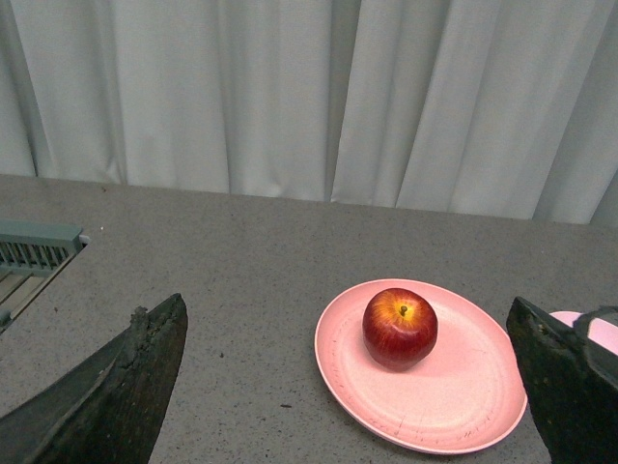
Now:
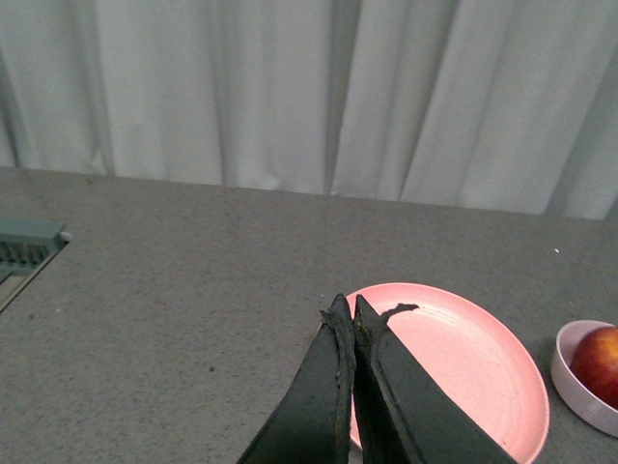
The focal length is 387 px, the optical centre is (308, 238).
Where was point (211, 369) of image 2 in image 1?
[221, 355]
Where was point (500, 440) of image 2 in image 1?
[485, 416]
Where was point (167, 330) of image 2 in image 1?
hidden
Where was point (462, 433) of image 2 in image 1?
on the gripper
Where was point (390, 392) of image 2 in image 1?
on the gripper
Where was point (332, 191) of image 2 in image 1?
[332, 198]
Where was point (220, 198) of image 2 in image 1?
[227, 204]
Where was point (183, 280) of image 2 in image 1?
[194, 278]
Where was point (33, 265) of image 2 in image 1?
[52, 266]
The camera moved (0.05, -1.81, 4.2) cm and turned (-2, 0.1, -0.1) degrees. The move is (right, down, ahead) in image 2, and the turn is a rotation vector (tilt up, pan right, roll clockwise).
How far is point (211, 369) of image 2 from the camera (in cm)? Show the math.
Match in image 1: (221, 355)
Lens distortion: small
Corrected for the turn = (221, 355) rotated by (2, -0.1, 0.1) degrees = (221, 340)
Parallax in y = 340 - 369 = -29 px
Pixels from centre = 340 - 238 = 102 px
Depth = (focal length · move down - pixels from centre · move ahead) / parallax = (387 · (-1.81) - 102 · 4.2) / (-29) = (-700.47 - 428.4) / (-29) = -1128.87 / (-29) = 38.9 cm
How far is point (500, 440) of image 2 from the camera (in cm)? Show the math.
Match in image 1: (485, 416)
Lens distortion: small
Corrected for the turn = (485, 416) rotated by (2, -0.1, 0.1) degrees = (481, 400)
Parallax in y = 400 - 440 = -40 px
Pixels from centre = 400 - 238 = 162 px
Depth = (focal length · move down - pixels from centre · move ahead) / parallax = (387 · (-1.81) - 162 · 4.2) / (-40) = (-700.47 - 680.4) / (-40) = -1380.87 / (-40) = 34.5 cm
